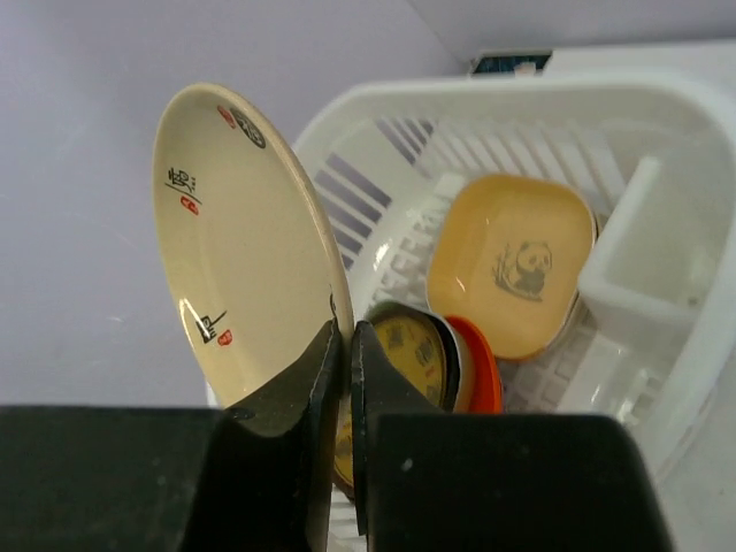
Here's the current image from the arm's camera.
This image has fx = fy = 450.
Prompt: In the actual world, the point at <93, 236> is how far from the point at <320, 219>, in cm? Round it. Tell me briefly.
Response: My estimate is 42 cm.

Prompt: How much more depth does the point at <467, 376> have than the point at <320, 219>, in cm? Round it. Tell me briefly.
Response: The gap is 18 cm.

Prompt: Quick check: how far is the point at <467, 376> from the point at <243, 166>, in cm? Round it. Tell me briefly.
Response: Best guess: 20 cm.

